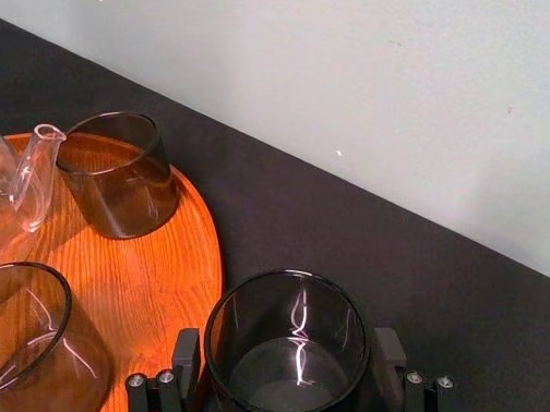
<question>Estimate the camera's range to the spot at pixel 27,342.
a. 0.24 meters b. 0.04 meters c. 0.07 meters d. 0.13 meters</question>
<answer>a</answer>
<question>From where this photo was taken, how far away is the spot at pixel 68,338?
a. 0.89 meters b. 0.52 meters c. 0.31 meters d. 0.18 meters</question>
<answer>d</answer>
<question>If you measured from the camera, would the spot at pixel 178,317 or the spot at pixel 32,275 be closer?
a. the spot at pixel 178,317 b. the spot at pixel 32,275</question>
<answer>b</answer>
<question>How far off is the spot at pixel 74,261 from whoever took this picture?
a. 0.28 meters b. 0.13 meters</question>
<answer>a</answer>
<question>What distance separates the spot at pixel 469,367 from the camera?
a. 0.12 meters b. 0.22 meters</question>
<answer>b</answer>
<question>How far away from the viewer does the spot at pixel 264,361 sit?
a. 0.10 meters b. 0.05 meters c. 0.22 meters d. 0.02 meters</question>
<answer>c</answer>
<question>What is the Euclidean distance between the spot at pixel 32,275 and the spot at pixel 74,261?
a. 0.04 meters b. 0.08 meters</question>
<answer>b</answer>
